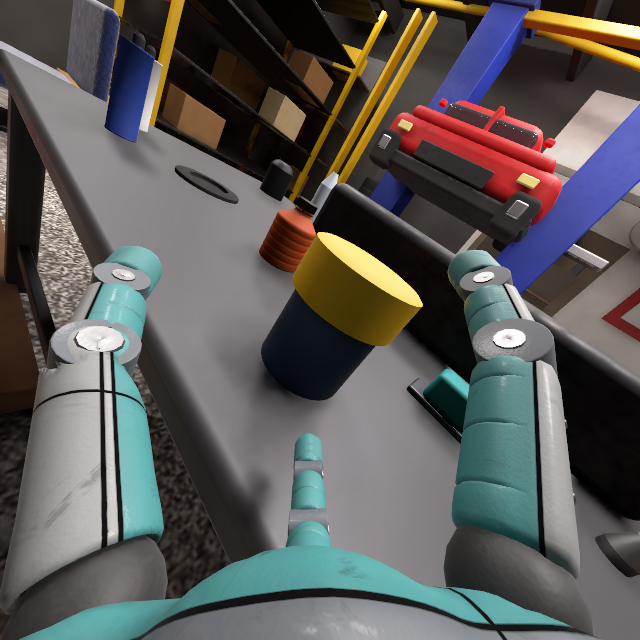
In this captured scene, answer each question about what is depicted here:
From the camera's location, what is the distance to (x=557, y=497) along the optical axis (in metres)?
0.043

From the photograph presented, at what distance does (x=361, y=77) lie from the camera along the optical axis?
4845 millimetres

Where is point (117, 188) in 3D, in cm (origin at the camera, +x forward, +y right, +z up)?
(43.0, -33.7, 21.9)

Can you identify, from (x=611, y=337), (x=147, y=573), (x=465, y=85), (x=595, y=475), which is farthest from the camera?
(x=611, y=337)

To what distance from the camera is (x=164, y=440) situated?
3.143 ft

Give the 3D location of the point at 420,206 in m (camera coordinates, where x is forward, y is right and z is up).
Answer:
(4.955, 1.928, 2.178)

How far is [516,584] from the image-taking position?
1.46 inches

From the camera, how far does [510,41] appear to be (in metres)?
2.993

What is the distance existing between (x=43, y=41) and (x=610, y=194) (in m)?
6.692

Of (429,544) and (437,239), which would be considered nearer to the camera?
(429,544)

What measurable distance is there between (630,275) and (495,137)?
113.20 inches

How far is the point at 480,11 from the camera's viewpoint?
356.1cm

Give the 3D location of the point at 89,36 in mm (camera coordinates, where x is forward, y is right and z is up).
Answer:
(2066, -1844, 2268)

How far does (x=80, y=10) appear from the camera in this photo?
7.098 feet

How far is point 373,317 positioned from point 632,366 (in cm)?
526.0

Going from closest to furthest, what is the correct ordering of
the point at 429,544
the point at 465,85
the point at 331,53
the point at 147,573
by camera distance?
the point at 147,573
the point at 429,544
the point at 465,85
the point at 331,53

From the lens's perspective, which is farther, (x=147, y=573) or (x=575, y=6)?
(x=575, y=6)

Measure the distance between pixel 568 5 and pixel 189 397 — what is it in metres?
6.085

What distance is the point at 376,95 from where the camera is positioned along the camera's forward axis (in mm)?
3847

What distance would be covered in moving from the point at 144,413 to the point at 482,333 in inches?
3.57

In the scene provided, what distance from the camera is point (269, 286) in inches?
17.75

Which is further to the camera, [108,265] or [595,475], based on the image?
[595,475]

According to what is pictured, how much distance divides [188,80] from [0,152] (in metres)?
3.895
